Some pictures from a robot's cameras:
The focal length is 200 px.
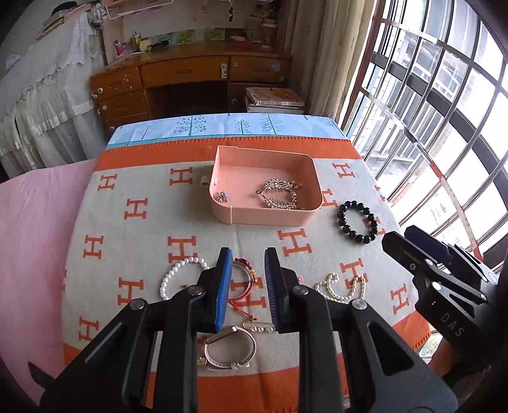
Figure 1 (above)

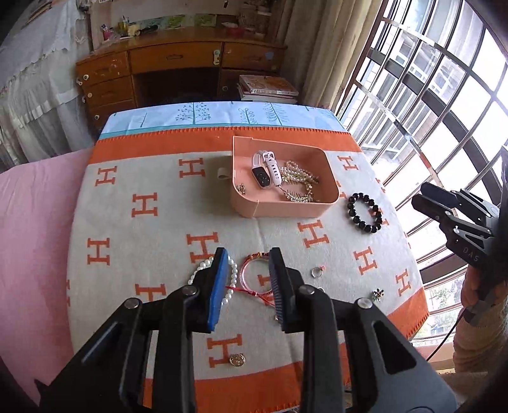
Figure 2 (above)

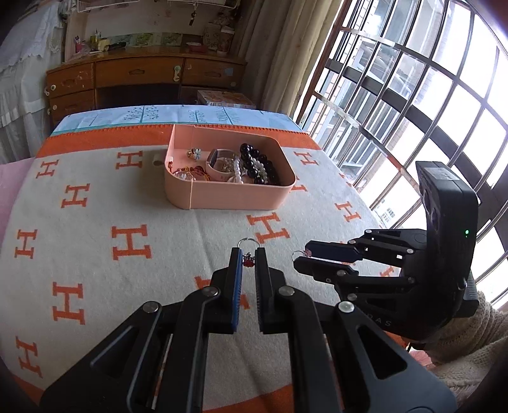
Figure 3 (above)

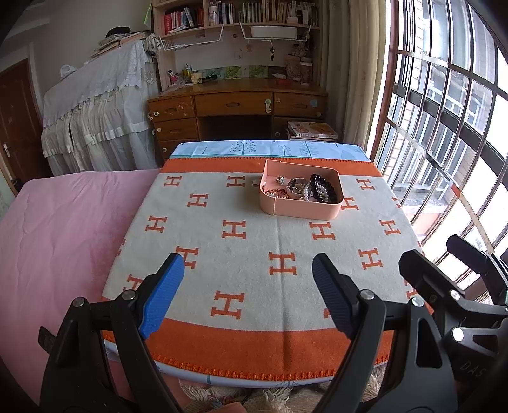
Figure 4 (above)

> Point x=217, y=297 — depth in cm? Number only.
28.4
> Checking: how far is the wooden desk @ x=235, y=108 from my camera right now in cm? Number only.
114.6
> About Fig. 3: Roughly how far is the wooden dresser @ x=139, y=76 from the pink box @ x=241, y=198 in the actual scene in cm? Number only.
99.2
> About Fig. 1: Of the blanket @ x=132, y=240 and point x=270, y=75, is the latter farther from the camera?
Yes
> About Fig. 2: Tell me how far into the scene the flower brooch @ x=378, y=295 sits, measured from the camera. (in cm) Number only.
25.4
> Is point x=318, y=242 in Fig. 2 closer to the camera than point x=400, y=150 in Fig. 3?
Yes
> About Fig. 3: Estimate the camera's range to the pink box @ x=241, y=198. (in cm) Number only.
24.9
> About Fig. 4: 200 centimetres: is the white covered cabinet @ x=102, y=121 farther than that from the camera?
No
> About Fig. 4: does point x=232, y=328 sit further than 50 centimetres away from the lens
No
